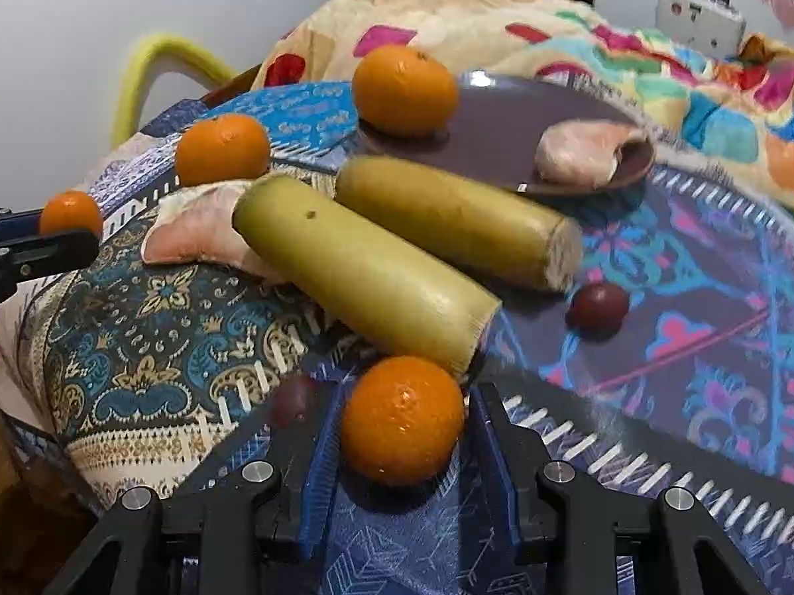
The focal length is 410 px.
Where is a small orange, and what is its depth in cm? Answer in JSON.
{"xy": [402, 417], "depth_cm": 9.8}
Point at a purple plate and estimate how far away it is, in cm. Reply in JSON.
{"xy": [490, 139], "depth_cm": 25.0}
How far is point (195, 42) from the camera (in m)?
1.050
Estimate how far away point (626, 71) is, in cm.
46.8
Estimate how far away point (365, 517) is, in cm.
10.6
